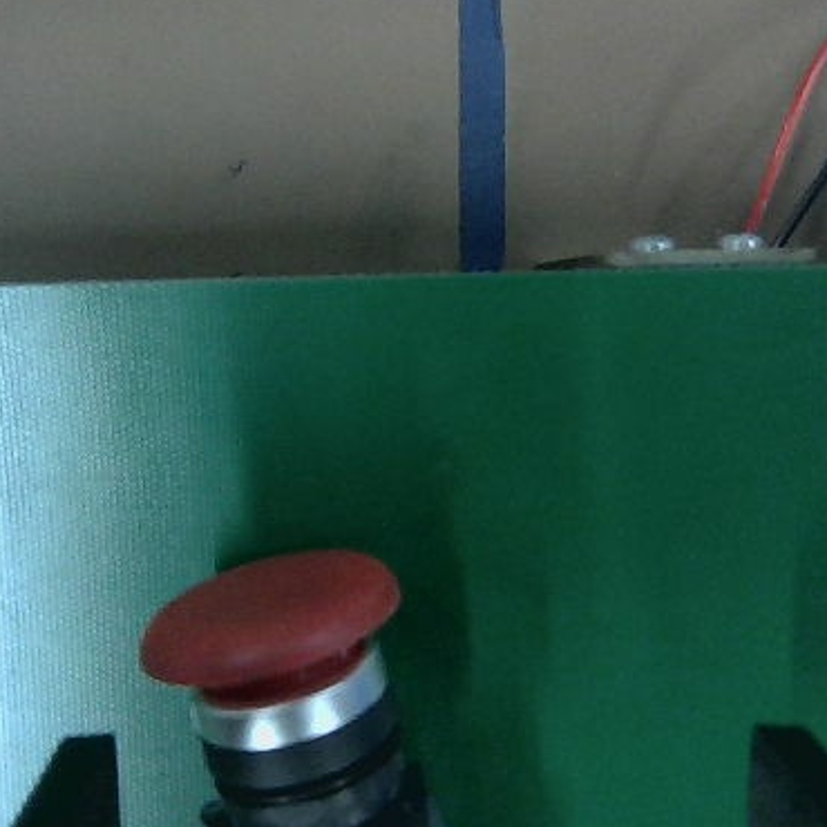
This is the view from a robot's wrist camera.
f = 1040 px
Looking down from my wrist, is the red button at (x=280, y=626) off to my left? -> Yep
